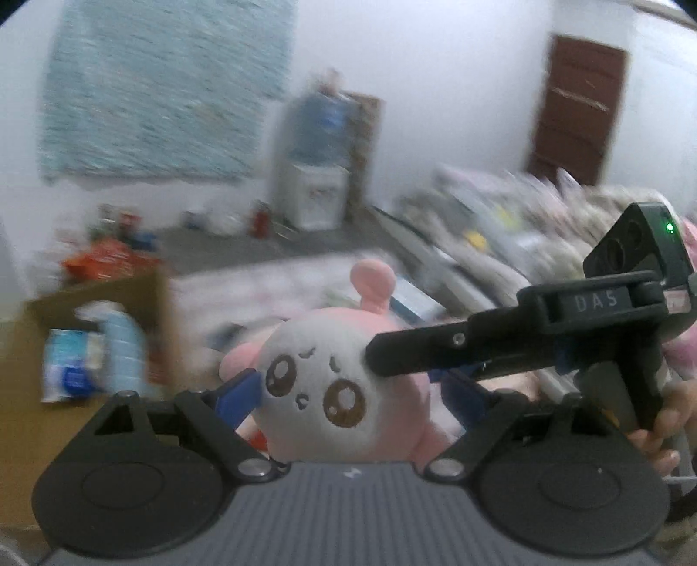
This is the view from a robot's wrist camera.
pixel column 284, row 310 z distance from camera (meters)	0.568
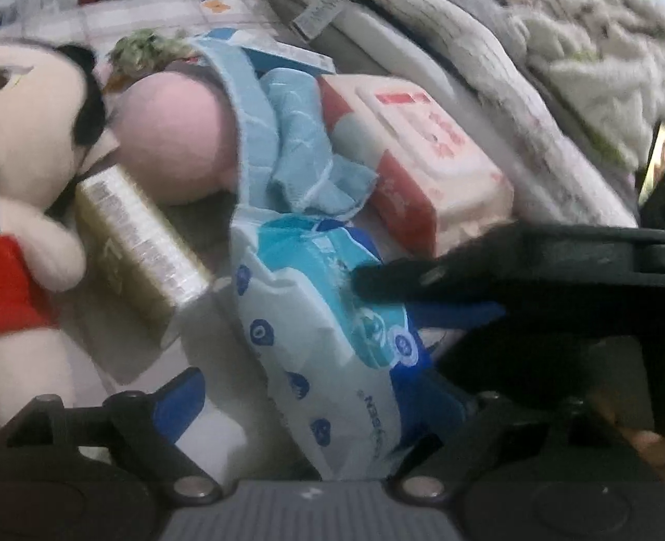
pixel column 264, row 24 z distance from camera (meters)	0.413
